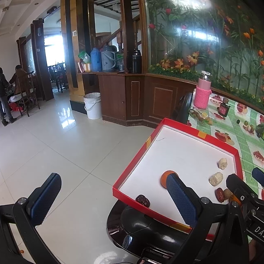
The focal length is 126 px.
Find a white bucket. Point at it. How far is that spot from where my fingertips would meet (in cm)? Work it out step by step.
Where the fingertips would meet: pixel (114, 169), depth ≈ 13.1 cm
White bucket: pixel (92, 106), depth ≈ 184.5 cm
Ahead = object depth − fingertip depth = 184.5 − 13.1 = 171.4 cm
Right of the fingertips ≈ -31.9 cm
Down from the fingertips ≈ -51.2 cm
Distance = √(ahead² + right² + down²) = √(171.4² + (-31.9)² + (-51.2)²) = 181.7 cm
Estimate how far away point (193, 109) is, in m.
0.412
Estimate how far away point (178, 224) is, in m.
0.126
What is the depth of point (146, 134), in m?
1.567
